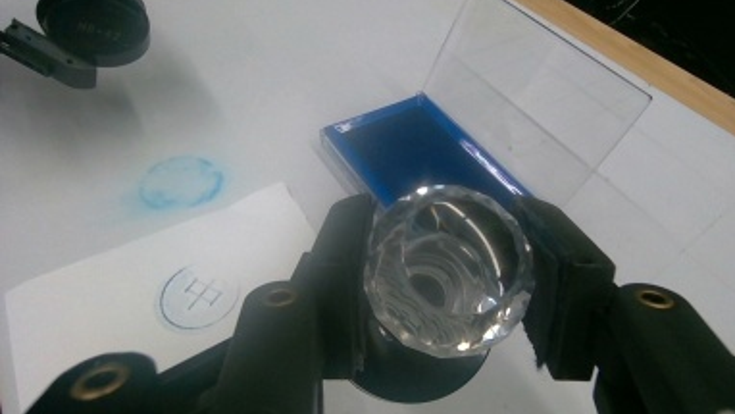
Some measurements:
the round blue imprint located at [181, 183] grip opening: 4.8 centimeters
foreground pick, the white paper vs the round blue imprint located at [181, 183]: The white paper
the white paper located at [145, 299] / the round blue imprint located at [181, 183] distance: 7.9 centimeters
